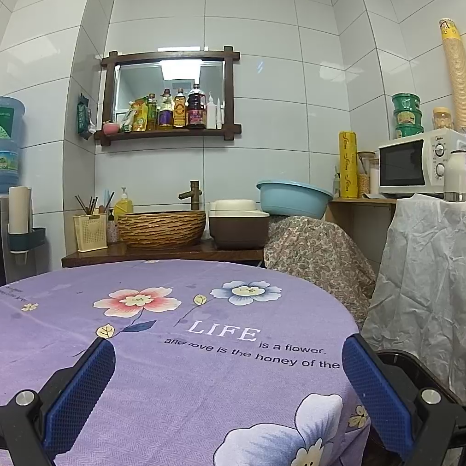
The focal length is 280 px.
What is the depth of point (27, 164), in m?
0.92
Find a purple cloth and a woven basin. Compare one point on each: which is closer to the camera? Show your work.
Purple cloth: pixel (228, 406), depth ~ 23.1 cm
Woven basin: pixel (152, 229), depth ~ 103.3 cm
Depths: 23.1 < 103.3
Closer: purple cloth
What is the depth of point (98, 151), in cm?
132.6
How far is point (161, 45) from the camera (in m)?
1.25
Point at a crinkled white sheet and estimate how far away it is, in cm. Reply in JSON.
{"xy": [451, 261], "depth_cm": 62.8}
